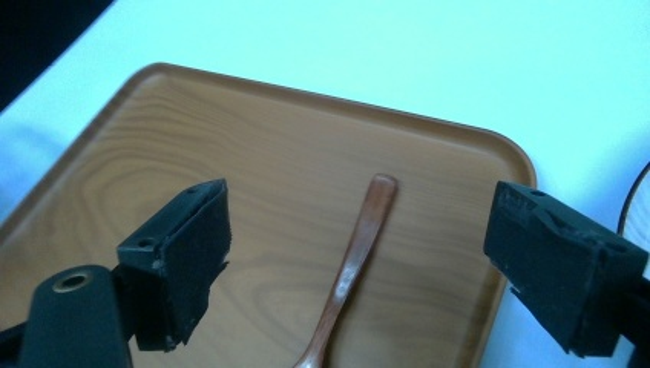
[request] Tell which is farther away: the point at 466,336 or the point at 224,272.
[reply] point at 224,272
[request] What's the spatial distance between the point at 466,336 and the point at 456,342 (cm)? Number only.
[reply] 0.6
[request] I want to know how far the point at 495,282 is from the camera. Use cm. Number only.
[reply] 16.1
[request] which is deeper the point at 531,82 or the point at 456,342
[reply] point at 531,82
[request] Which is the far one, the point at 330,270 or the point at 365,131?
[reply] point at 365,131
